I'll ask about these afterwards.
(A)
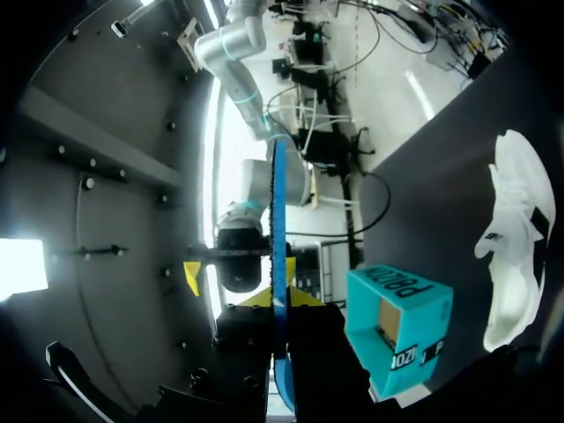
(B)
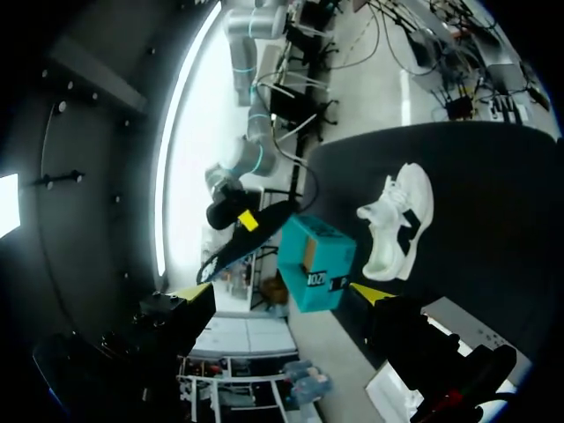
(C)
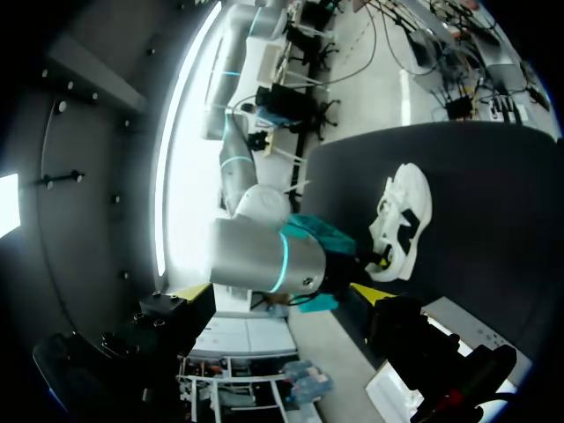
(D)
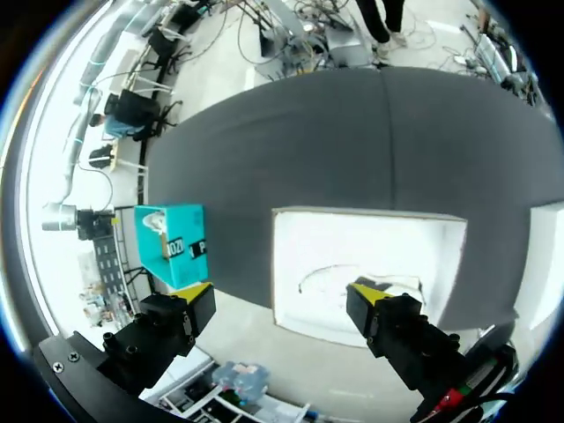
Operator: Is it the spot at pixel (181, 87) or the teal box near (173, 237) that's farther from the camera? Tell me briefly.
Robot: The spot at pixel (181, 87) lies farther out.
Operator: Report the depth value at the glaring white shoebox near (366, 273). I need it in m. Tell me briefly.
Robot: Roughly 0.4 m.
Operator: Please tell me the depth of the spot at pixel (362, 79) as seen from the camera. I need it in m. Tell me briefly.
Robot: It's 0.3 m away.
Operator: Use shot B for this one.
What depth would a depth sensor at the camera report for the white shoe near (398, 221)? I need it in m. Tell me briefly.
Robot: Approximately 0.3 m.
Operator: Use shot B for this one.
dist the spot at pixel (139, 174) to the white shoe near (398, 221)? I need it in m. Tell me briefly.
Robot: Looks like 3.5 m.
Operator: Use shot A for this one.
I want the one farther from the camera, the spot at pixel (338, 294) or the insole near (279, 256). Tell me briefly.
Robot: My answer is the spot at pixel (338, 294).
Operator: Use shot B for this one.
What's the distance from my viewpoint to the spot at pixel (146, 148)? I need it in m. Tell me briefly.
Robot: That's 2.4 m.
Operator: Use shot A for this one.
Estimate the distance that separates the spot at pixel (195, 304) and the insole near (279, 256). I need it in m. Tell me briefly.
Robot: Looks like 3.6 m.
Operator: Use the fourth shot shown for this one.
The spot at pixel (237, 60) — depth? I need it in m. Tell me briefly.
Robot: The camera is 1.4 m from the spot at pixel (237, 60).
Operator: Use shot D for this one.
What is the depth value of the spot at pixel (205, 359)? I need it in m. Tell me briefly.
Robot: Depth: 2.2 m.
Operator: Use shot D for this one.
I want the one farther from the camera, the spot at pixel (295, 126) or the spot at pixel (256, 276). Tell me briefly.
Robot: Farther: the spot at pixel (256, 276)
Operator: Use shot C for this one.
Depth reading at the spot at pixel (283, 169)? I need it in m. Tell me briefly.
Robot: The depth is 3.4 m.
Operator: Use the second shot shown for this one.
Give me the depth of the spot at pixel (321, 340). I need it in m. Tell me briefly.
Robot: Close to 2.0 m.
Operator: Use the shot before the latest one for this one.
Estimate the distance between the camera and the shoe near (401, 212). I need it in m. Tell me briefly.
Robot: I'd estimate 0.3 m.
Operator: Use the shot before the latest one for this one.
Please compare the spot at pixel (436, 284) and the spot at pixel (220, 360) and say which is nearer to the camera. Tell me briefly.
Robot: Closer: the spot at pixel (436, 284)
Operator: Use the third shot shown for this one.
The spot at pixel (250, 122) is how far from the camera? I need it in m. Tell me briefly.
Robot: Looks like 3.0 m.
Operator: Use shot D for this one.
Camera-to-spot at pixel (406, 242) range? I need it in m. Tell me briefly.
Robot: Its depth is about 0.3 m.
